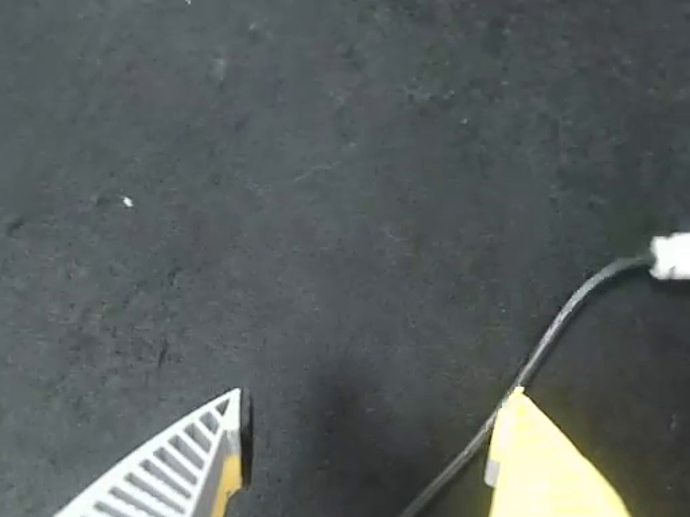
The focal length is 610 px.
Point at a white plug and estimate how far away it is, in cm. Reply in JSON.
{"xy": [685, 255], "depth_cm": 14.3}
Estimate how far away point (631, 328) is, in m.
0.150
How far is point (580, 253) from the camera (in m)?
0.152
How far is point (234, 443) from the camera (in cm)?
11.4
